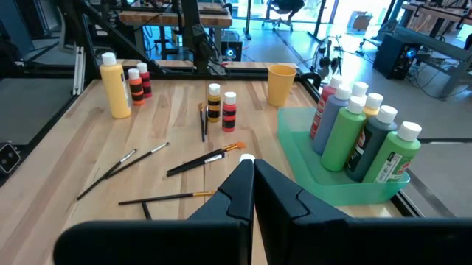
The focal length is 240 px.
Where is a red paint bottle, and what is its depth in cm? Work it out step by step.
Position in the image: (228, 122)
Endpoints: (228, 92), (228, 132)
Apparent size = 132 - 92 = 40 px
Physical size ~ 10.0 cm
Depth = focal length * physical size / apparent size = 240 * 10.0 / 40 = 60.0 cm
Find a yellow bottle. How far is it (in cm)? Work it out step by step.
Position in the image: (112, 73)
Endpoints: (107, 52), (123, 117)
Apparent size = sqrt((123 - 107)**2 + (117 - 52)**2) = 67 px
Physical size ~ 16.1 cm
Depth = focal length * physical size / apparent size = 240 * 16.1 / 67 = 57.7 cm
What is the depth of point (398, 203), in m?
0.435
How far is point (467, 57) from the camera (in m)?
2.415
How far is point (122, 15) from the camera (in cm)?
156.2
